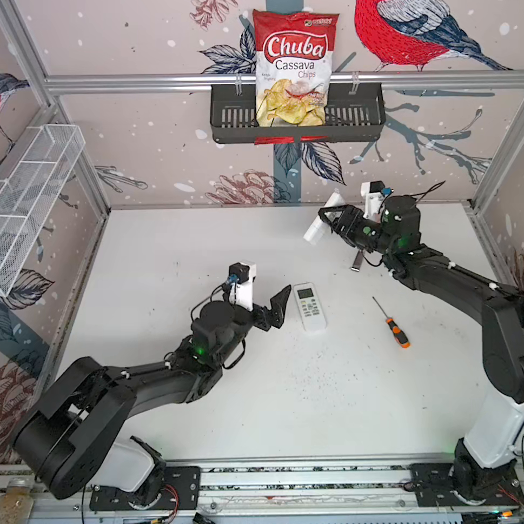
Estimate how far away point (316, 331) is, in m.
0.963
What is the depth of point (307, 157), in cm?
116.0
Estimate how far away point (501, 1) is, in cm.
84.4
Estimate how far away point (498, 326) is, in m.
0.501
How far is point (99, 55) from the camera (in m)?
0.919
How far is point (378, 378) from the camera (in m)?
0.889
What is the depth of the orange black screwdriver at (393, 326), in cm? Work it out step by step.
Opposite edges: (379, 304), (407, 349)
True size: about 12.6 cm
Size in the image = sqrt((407 - 379)^2 + (349 - 304)^2) = 53 px
Focal length: about 390 px
Depth = focal length * true size / size in the image = 390 * 12.6 / 53 = 92.7 cm
